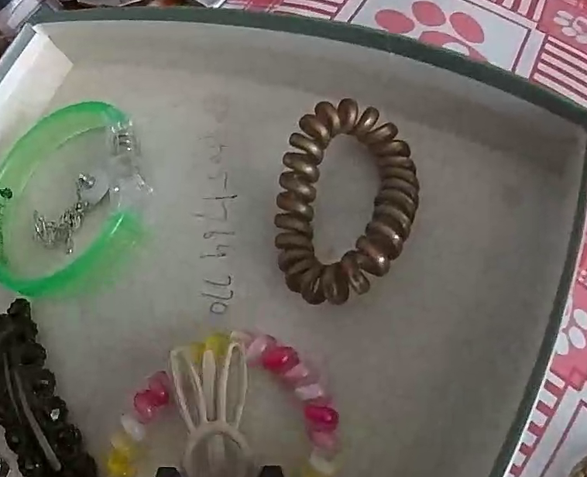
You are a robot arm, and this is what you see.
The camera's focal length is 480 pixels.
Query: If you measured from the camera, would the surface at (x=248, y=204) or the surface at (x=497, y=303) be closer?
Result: the surface at (x=497, y=303)
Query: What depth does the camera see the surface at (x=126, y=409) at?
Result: approximately 131 millimeters
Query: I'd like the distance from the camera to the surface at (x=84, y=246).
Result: approximately 153 millimeters
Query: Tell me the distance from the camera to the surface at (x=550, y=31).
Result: approximately 160 millimeters
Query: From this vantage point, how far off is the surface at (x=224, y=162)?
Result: approximately 154 millimeters
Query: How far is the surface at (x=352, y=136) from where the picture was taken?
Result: approximately 142 millimeters
